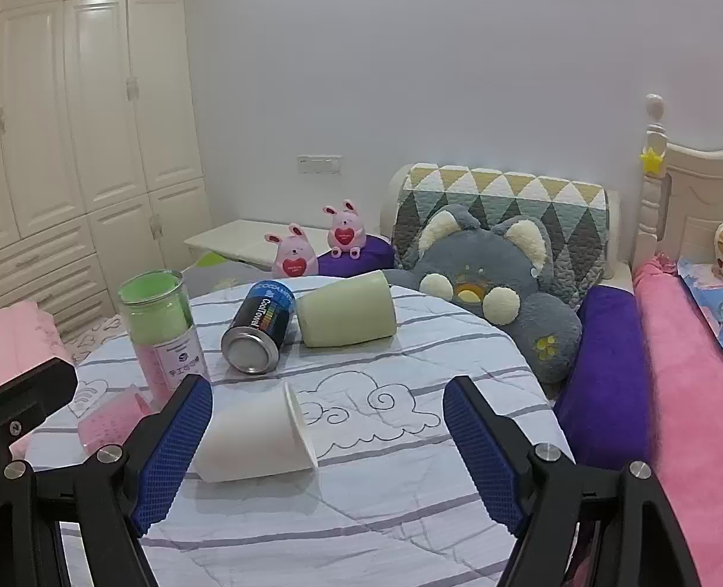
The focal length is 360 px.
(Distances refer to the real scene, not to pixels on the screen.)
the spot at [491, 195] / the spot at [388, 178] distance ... 0.5 m.
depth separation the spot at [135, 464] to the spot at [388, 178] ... 1.3 m.
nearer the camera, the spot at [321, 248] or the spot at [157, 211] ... The spot at [321, 248].
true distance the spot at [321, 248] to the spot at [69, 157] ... 1.4 m.
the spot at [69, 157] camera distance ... 1.3 m.
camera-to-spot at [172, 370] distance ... 0.3 m.
